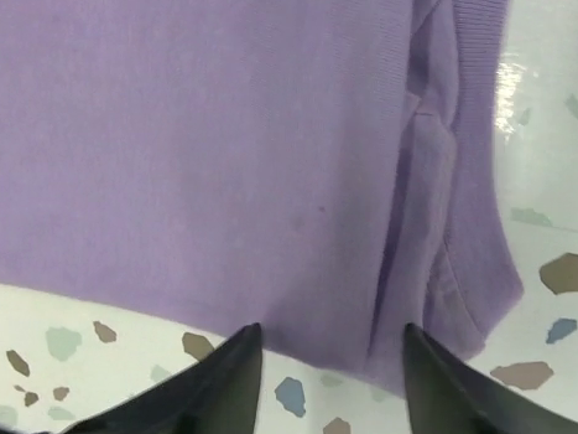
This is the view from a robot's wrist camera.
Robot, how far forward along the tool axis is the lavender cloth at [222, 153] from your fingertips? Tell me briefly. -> About 3.7 centimetres, forward only.
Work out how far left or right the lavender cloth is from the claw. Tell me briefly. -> Should be 3.2 centimetres to the left.
